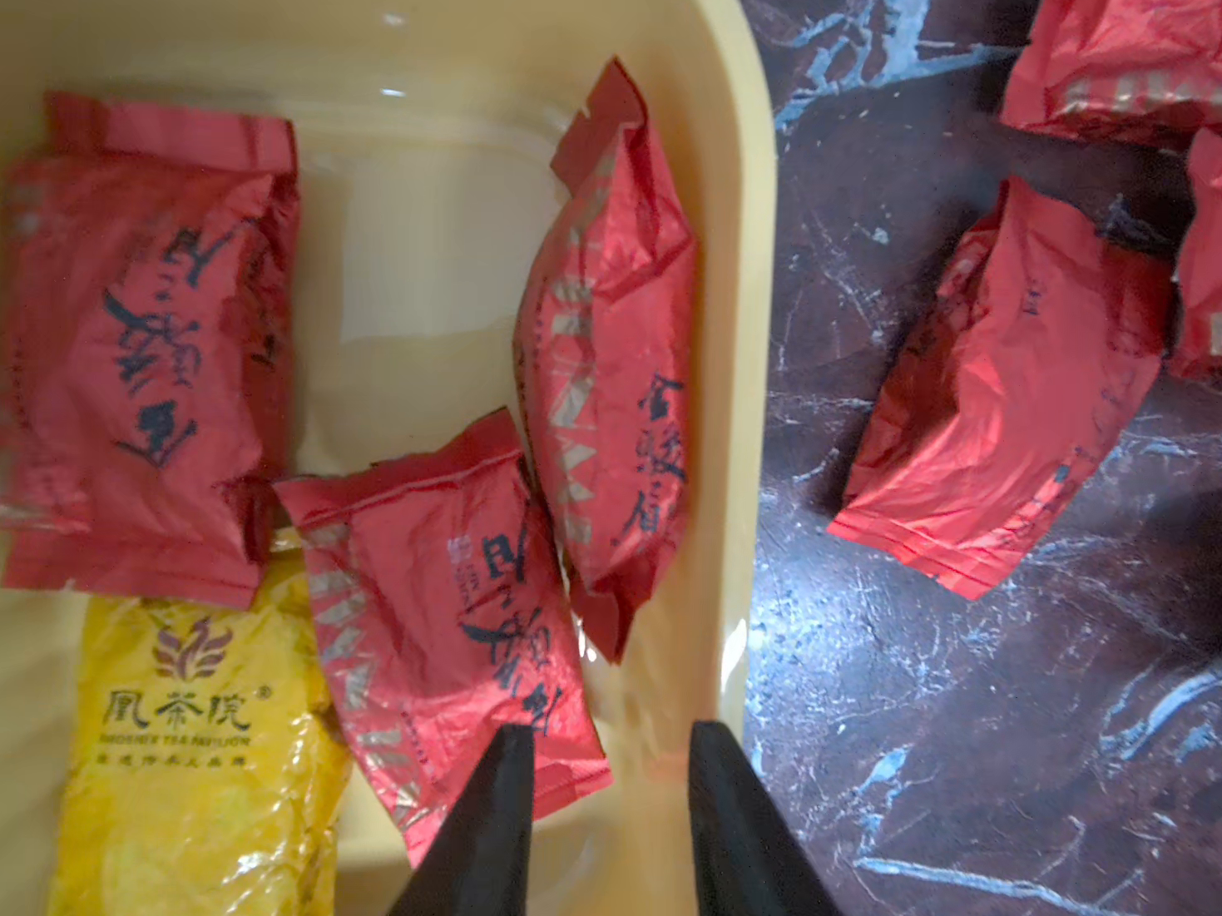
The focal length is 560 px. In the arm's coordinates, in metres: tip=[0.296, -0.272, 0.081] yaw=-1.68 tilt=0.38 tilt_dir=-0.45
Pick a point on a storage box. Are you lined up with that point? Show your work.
Storage box: at (754, 364)
Going straight down, the gripper lands at: (586, 639)
Gap right in the picture: about 0.024 m
Gap up in the picture: about 0.060 m
Picture right, in the arm's axes = (cos(yaw), sin(yaw)) = (cos(-1.68), sin(-1.68)) = (-0.109, -0.994)
Picture up, in the arm's axes = (-sin(yaw), cos(yaw)) = (0.994, -0.109)
Move = gap right * picture right + gap up * picture up = 0.024 * (-0.109, -0.994) + 0.060 * (0.994, -0.109) = (0.057, -0.030) m
New position = tip + move = (0.296, -0.272) + (0.057, -0.030) = (0.353, -0.302) m
Distance to move = sqrt(0.057^2 + (-0.030)^2) = 0.064 m
Lined up (within 0.02 m)? 0.064 >= 0.02, so no
